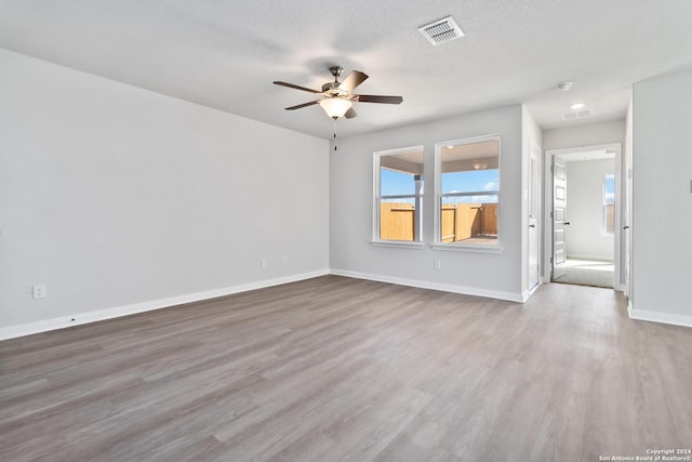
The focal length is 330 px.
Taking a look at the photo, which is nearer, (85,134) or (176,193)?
(85,134)

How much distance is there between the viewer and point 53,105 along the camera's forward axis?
3.28 m

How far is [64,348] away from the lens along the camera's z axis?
111 inches

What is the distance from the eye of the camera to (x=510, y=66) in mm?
3236

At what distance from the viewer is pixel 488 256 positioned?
4.66 m

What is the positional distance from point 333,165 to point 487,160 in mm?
2857

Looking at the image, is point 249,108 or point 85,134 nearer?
point 85,134

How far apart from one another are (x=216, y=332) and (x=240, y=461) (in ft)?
6.22

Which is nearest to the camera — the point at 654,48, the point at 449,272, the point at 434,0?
the point at 434,0

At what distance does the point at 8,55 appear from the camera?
302cm

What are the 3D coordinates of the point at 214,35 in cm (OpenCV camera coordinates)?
(-109, -162, 271)

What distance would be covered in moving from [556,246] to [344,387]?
5.57 m

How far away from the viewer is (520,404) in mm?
1988

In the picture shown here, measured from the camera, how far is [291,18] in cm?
248

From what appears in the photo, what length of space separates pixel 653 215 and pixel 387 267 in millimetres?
3497

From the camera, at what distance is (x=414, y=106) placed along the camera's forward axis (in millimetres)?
4445

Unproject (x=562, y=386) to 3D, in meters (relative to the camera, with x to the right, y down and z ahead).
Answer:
(1.45, 1.04, 2.19)

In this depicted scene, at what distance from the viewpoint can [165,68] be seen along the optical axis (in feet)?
11.0

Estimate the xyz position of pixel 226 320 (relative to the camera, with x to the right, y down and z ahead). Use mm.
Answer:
(-1317, 989, 3611)

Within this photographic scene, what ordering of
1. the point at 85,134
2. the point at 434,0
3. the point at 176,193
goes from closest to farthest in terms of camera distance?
the point at 434,0 → the point at 85,134 → the point at 176,193

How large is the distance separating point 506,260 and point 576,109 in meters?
2.30

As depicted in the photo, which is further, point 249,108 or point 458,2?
point 249,108

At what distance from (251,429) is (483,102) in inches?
172
